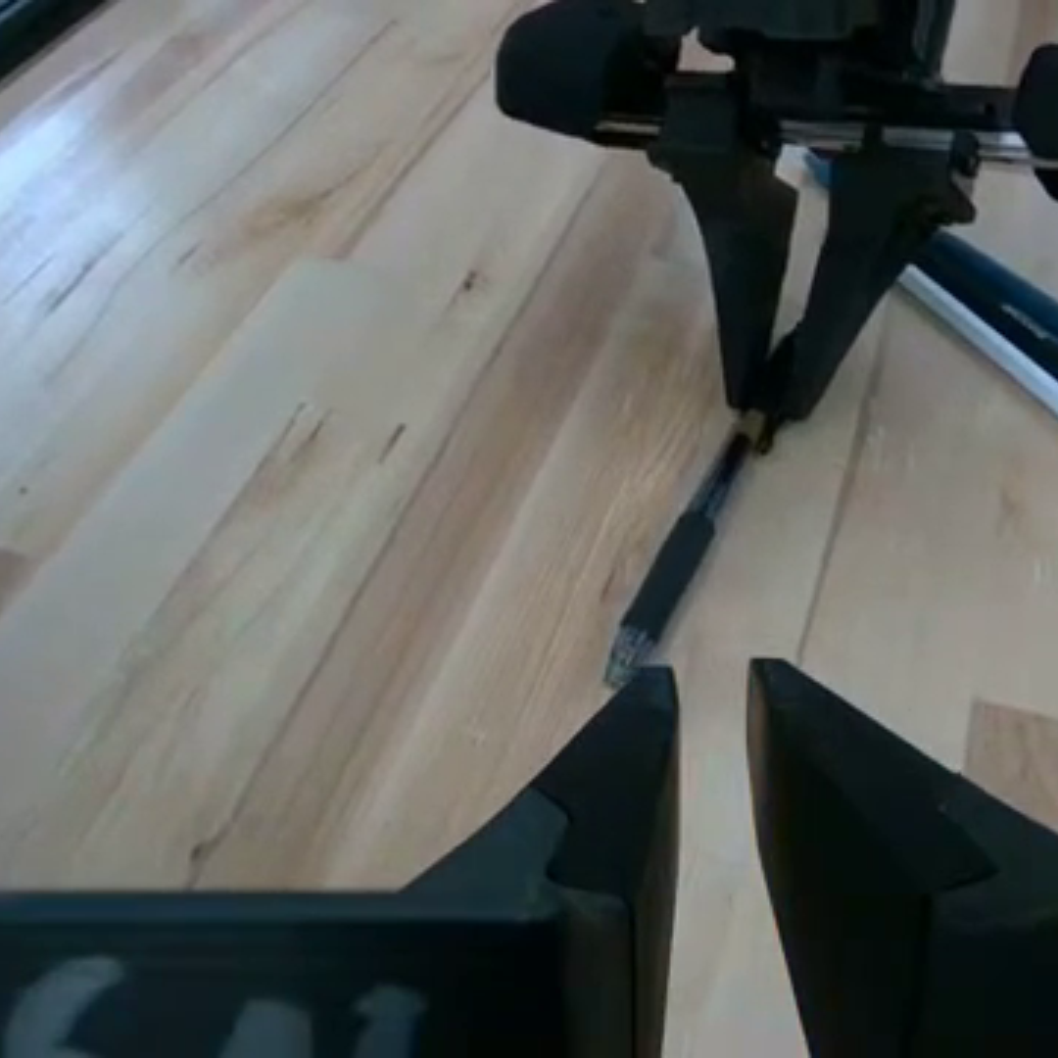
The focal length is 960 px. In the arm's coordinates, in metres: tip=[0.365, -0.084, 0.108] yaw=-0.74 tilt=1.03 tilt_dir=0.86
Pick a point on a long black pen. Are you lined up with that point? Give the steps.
Long black pen: pixel (689, 539)
Going straight down, the gripper lands at: (689, 979)
Error right in the picture: about 0.004 m
Error up in the picture: about 0.114 m
Picture right, in the arm's axes = (cos(yaw), sin(yaw)) = (cos(-0.74), sin(-0.74)) = (0.738, -0.674)
Picture up, in the arm's axes = (-sin(yaw), cos(yaw)) = (0.674, 0.738)
Move = error right * picture right + error up * picture up = 0.004 * (0.738, -0.674) + 0.114 * (0.674, 0.738) = (0.080, 0.081) m
Goal = tip + move = (0.365, -0.084) + (0.080, 0.081) = (0.445, -0.003) m
Distance to move = sqrt(0.080^2 + 0.081^2) = 0.114 m
Lined up (within 0.02 m)? 0.114 >= 0.02, so no
